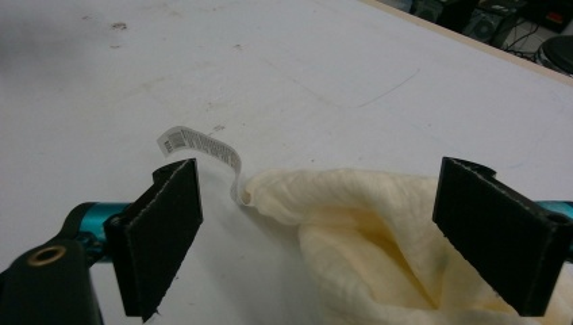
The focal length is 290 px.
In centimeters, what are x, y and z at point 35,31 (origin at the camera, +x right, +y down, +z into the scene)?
(-29.4, -15.3, 34.3)

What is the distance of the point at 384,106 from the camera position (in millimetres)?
277

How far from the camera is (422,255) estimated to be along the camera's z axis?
0.119 metres

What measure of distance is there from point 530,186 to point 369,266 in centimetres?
16.9

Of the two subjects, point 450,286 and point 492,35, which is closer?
point 450,286

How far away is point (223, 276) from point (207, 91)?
0.589 feet

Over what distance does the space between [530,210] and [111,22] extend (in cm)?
45.1

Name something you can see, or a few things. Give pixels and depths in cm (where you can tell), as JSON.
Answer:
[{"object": "bunched fabric", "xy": [352, 224], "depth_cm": 14.3}, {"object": "label", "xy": [204, 144]}]

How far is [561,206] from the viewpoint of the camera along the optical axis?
7.5cm

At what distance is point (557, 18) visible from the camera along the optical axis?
1521mm

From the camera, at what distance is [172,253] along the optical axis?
0.076 metres

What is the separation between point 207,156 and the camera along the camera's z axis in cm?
22.0

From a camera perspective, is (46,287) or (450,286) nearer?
(46,287)

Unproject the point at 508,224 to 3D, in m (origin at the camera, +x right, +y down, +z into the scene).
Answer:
(0.053, 0.015, 0.070)

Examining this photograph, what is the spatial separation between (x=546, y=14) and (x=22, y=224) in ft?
7.263

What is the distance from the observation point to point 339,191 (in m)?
0.135

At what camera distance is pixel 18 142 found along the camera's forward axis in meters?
0.222

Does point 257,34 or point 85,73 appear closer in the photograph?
point 85,73
